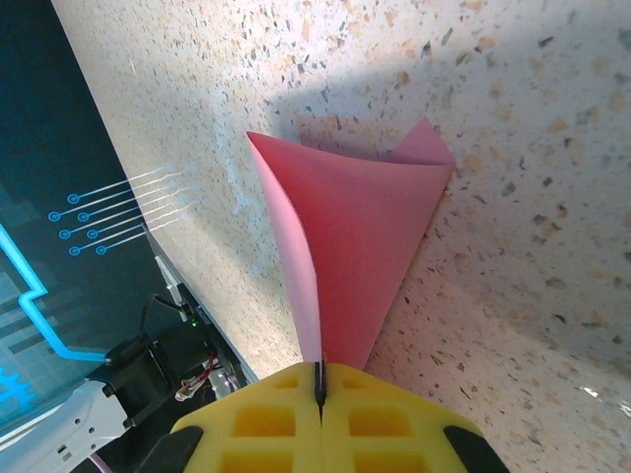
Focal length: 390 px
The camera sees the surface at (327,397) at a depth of 72 millimetres.
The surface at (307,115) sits 122 millimetres from the camera.
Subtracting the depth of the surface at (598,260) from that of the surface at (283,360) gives 214 millimetres.
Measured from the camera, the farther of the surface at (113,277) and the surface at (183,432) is the surface at (113,277).
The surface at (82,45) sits 437 millimetres from the camera.
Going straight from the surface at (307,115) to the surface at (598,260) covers 87 millimetres.
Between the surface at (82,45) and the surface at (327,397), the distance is 520 millimetres.
